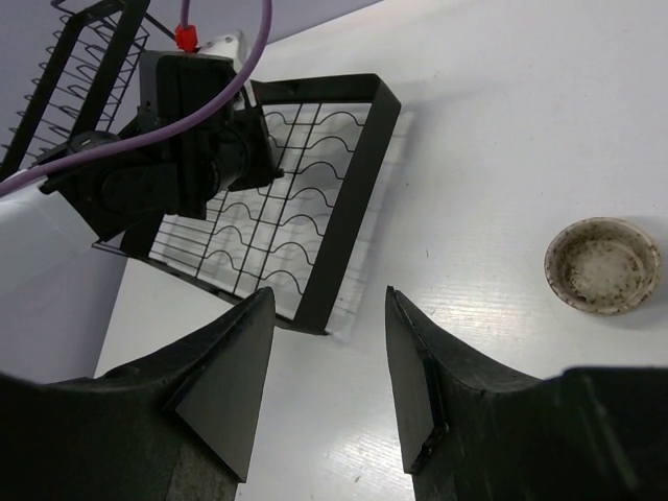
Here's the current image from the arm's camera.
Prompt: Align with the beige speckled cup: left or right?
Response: right

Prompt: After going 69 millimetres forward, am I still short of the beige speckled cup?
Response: yes

